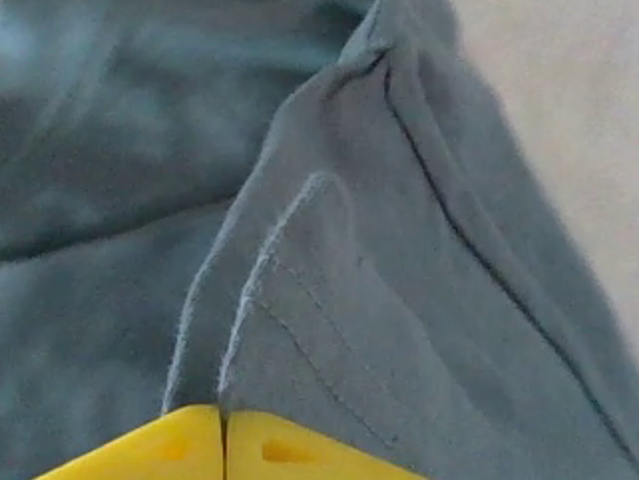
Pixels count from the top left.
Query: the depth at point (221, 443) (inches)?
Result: 3.2in, roughly.
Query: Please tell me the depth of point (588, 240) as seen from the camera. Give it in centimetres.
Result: It's 26.6cm away.
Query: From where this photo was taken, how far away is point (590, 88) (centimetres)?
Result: Roughly 26.5cm from the viewpoint.
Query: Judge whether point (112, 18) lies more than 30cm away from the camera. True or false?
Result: false
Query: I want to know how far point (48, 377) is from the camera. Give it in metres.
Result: 0.210m.
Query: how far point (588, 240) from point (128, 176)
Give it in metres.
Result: Straight line: 0.150m.
